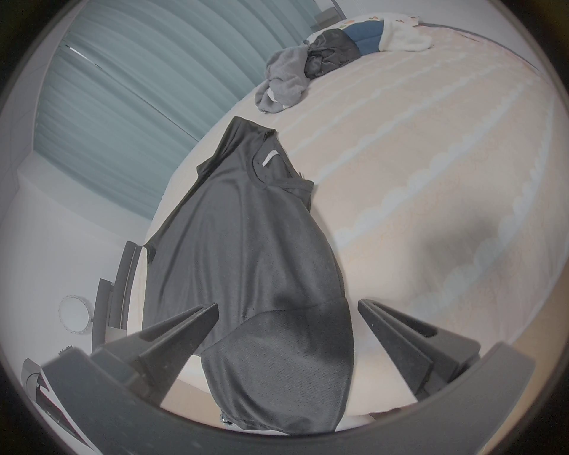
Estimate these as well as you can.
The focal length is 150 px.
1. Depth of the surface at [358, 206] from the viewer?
12.5 centimeters
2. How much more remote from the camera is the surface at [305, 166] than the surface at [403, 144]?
6.8 centimeters
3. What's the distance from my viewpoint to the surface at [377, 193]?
11.9 centimeters
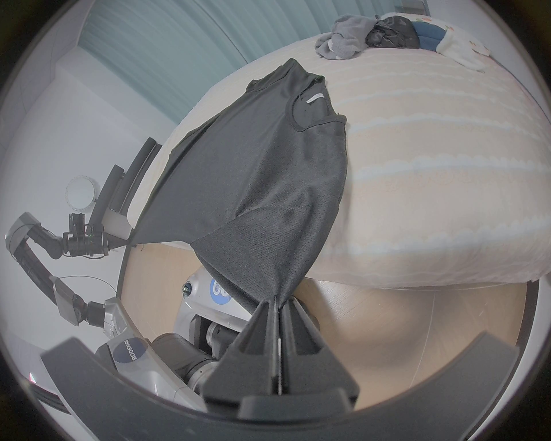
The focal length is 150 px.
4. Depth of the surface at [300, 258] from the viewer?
11.0 centimeters
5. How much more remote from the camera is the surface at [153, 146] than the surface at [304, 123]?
154.3 centimeters
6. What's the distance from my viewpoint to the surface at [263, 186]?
17.1 centimeters
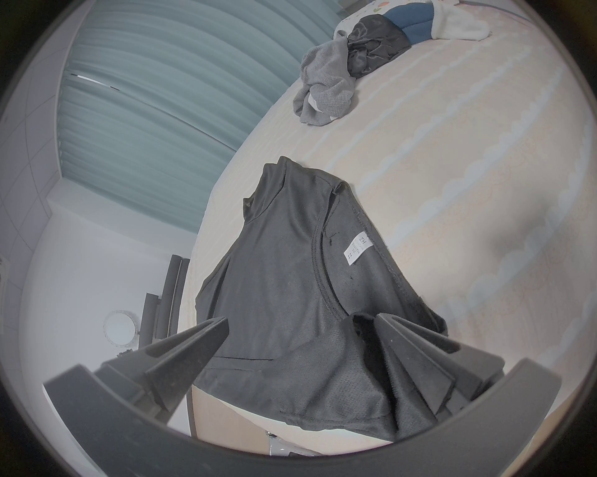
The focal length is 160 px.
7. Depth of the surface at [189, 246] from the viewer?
224.1 centimeters
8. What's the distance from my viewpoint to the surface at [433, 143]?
12.2 centimeters
